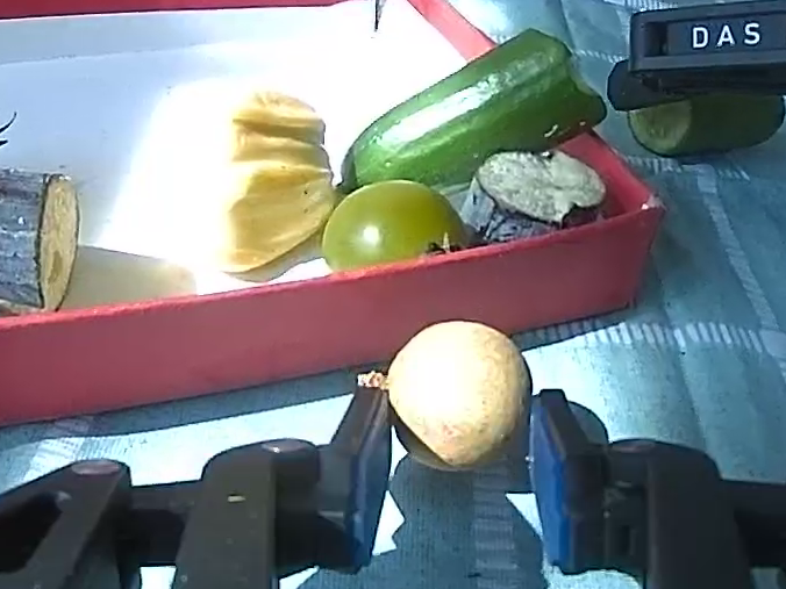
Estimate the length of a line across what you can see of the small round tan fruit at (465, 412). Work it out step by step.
Actual size: about 2.5 cm
Opposite edges: (443, 323), (479, 468)
Size in pixels = sqrt((479 - 443)^2 + (468 - 323)^2) = 149 px
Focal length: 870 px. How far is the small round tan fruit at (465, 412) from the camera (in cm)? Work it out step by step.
Distance from the camera = focal length * actual size / size in pixels = 870 * 2.5 / 149 = 14.6 cm
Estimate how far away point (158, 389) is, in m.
0.174
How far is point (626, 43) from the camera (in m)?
0.449
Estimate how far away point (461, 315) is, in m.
0.207
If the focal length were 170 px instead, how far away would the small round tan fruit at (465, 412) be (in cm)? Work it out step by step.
Distance from the camera = focal length * actual size / size in pixels = 170 * 2.5 / 149 = 2.9 cm
